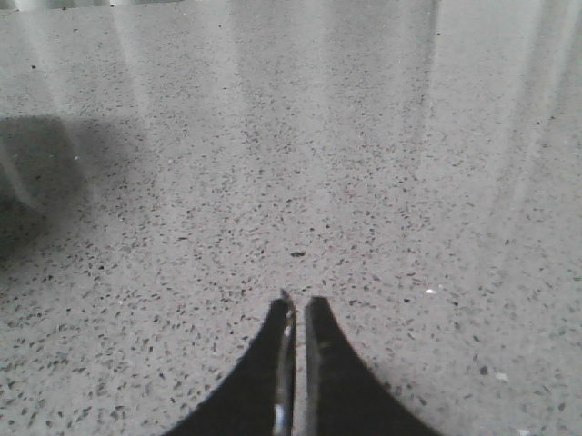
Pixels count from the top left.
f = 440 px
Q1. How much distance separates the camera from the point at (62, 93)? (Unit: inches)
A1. about 14.1 inches

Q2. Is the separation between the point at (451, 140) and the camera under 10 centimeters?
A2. no

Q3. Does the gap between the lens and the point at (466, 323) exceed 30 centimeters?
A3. no

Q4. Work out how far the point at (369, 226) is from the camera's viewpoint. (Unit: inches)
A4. about 8.0 inches

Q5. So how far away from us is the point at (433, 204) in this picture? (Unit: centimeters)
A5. about 21.3 centimeters

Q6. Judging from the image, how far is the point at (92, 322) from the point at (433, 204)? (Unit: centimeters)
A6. about 15.5 centimeters

